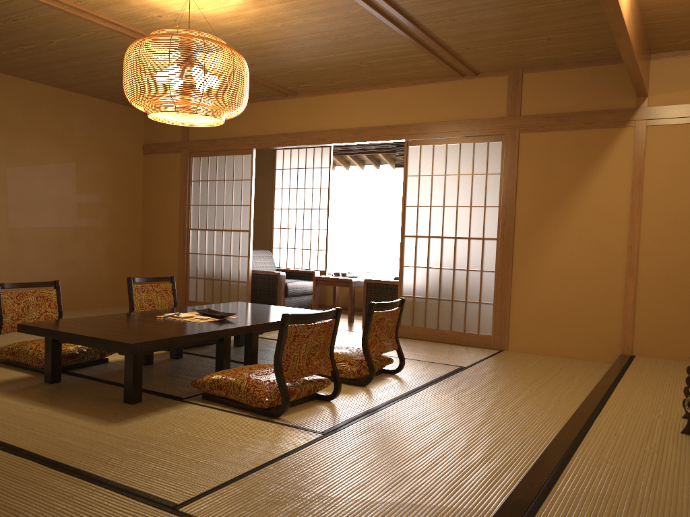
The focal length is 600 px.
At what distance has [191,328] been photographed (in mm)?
3610

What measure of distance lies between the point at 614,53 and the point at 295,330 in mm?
3557

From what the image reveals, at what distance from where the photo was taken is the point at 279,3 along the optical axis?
4014 millimetres

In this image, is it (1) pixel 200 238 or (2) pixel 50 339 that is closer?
(2) pixel 50 339

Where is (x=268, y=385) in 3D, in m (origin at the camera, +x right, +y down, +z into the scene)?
(-0.41, 0.61, 3.19)

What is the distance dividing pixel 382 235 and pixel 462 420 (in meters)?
11.6

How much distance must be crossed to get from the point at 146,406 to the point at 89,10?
290 cm

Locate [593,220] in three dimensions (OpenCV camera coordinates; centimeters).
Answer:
(207, -42, 497)

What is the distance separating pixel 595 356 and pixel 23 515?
4379mm

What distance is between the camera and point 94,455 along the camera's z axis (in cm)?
245

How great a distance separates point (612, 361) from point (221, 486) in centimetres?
380

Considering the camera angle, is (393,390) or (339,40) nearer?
(393,390)

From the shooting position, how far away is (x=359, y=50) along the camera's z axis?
4.93 meters

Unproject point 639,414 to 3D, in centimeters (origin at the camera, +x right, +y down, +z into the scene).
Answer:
(152, 74, 307)

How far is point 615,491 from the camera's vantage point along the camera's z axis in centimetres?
207

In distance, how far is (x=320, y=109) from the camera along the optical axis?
6.32 metres

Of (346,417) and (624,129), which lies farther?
(624,129)

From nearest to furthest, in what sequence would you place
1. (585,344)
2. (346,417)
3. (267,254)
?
(346,417) → (585,344) → (267,254)

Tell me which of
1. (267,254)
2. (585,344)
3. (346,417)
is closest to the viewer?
(346,417)

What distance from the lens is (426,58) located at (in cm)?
508

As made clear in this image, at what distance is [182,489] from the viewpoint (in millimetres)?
2156

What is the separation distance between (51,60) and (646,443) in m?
5.72

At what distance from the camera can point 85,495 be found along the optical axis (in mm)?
2076
